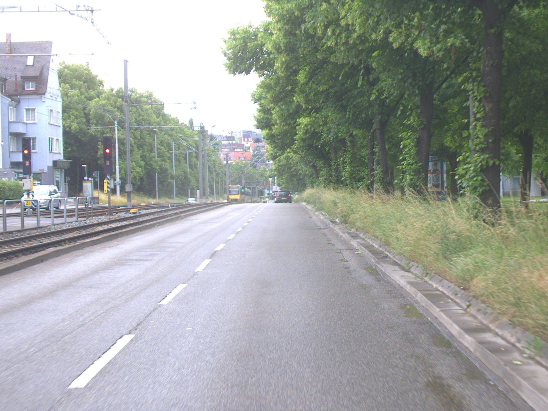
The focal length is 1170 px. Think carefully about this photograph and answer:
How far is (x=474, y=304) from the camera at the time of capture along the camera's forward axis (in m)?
12.7

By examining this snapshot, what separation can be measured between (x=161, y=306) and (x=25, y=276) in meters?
6.06

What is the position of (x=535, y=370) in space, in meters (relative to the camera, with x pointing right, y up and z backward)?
(1.91, -1.20, -8.56)

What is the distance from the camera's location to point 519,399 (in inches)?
315

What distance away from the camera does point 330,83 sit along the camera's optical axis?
42.6 metres

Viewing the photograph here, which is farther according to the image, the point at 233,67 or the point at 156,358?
the point at 233,67

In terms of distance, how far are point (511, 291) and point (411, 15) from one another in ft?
28.7

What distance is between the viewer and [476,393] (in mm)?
8365

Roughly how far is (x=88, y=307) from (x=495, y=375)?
6.97m

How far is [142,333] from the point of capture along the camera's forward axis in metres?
11.8

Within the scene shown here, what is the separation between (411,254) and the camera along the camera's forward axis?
793 inches

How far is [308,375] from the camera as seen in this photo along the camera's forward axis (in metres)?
9.10

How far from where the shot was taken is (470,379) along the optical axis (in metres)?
8.93

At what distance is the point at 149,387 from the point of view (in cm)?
856

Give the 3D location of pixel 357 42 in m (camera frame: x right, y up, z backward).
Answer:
(1.92, 3.72, -26.98)

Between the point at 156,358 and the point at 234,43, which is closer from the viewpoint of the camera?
the point at 156,358

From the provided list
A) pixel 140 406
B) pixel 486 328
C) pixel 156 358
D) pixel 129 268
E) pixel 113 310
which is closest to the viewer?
pixel 140 406

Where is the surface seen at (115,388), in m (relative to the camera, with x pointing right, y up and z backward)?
(-1.15, -1.32, -8.56)

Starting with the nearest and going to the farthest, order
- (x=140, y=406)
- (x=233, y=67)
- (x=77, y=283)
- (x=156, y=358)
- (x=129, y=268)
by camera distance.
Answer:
1. (x=140, y=406)
2. (x=156, y=358)
3. (x=77, y=283)
4. (x=129, y=268)
5. (x=233, y=67)

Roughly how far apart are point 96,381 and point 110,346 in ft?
6.45

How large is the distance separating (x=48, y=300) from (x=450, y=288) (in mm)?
5201

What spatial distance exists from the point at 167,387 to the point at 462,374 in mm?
2289

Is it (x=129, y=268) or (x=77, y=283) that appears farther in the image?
(x=129, y=268)
